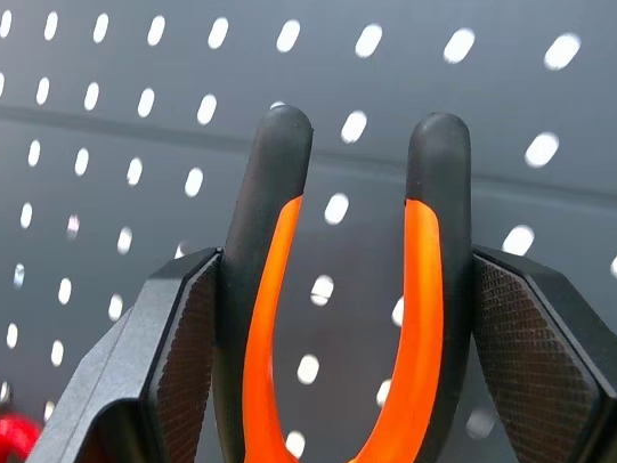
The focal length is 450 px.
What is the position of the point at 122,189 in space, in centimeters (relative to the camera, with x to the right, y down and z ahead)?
(-6.3, -1.4, 14.8)

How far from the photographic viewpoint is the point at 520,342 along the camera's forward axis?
7.4cm

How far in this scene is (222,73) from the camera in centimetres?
14.0

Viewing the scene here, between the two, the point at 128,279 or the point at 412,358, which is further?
the point at 128,279

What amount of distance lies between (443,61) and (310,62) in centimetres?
3.8

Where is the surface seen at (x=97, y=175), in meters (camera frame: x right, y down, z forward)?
(-0.073, -0.019, 0.152)

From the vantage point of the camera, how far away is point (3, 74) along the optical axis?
0.17 meters

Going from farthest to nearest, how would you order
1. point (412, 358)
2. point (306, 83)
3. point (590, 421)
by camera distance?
1. point (306, 83)
2. point (412, 358)
3. point (590, 421)

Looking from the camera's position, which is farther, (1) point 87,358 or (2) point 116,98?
(2) point 116,98

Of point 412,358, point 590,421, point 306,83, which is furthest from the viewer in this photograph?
point 306,83

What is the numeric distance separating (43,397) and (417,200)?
152 mm

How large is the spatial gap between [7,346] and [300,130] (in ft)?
0.48

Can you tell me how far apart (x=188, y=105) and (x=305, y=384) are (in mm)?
94

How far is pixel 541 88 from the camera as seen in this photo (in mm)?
115

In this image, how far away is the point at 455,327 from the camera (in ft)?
0.28

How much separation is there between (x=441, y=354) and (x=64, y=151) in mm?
143

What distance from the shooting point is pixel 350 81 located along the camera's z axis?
0.13m

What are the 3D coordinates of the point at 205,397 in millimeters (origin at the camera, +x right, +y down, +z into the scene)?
(-18, 30, 81)

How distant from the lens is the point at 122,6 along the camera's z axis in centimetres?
15.1

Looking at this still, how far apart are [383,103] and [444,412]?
8.2 centimetres

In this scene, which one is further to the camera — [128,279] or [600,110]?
[128,279]

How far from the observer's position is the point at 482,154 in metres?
0.12

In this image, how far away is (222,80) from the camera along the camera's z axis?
0.460ft
